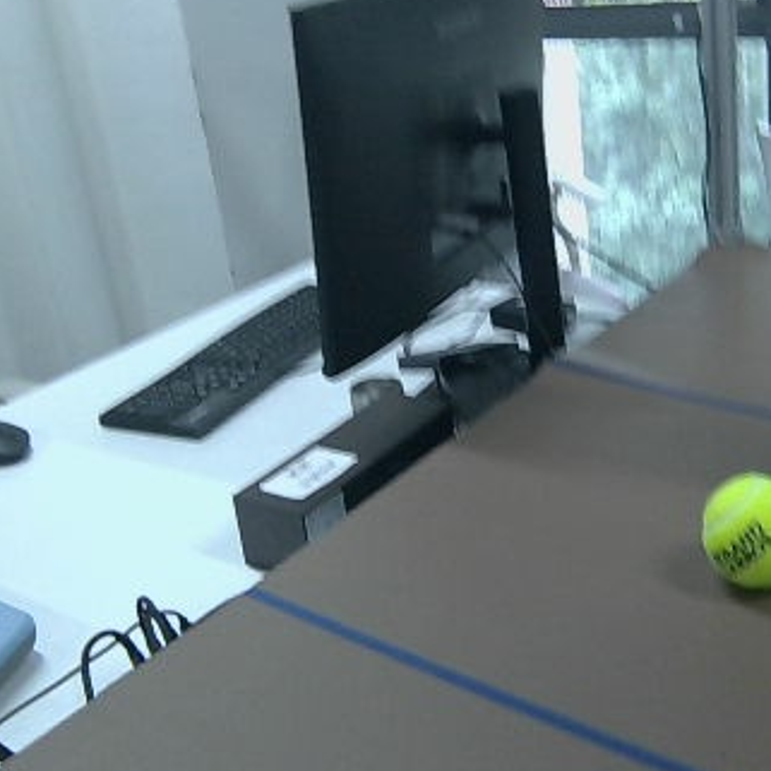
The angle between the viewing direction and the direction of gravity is 66 deg.
